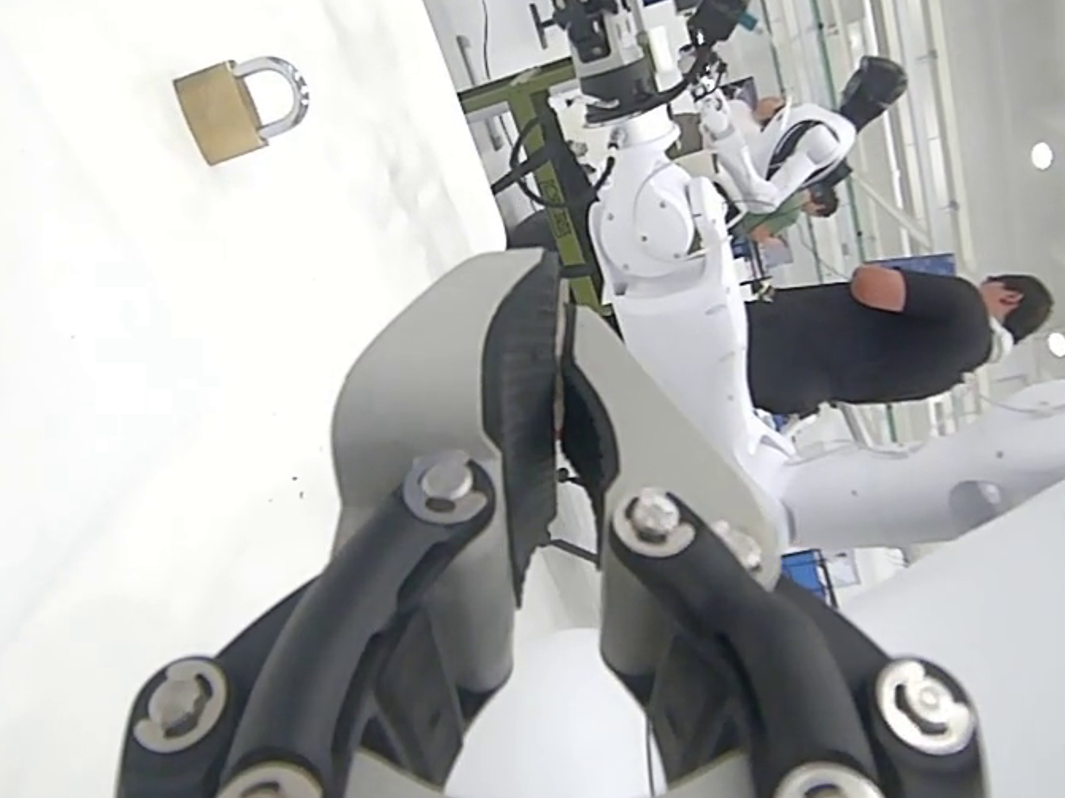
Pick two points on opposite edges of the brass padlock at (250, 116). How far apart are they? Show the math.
Real span ≈ 4.3 cm
Edge pixels: (231, 62), (262, 148)
Span in the image = √((262 - 231)² + (148 - 62)²) = 91 px
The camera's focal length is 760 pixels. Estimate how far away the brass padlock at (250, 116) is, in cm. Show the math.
Distance from the camera = focal length × real span / span in the image = 760 × 4.3 / 91 = 35.9 cm
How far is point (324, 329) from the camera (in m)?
0.46
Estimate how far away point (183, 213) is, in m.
0.35
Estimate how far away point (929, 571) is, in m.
0.45
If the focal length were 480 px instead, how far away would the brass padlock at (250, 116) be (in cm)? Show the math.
Distance from the camera = focal length × real span / span in the image = 480 × 4.3 / 91 = 22.7 cm
